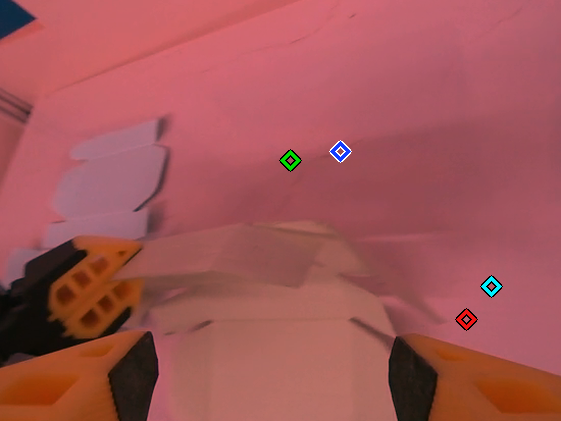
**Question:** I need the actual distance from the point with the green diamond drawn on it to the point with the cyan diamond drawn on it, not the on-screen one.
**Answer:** 8.5 inches

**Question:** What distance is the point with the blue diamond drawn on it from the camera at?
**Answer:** 15.2 inches

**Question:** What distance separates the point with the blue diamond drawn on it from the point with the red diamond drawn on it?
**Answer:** 7.2 inches

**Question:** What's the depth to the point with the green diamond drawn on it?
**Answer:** 16.2 inches

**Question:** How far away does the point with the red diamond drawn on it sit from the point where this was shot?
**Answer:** 11.1 inches

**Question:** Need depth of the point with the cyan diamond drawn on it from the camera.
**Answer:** 11.2 inches

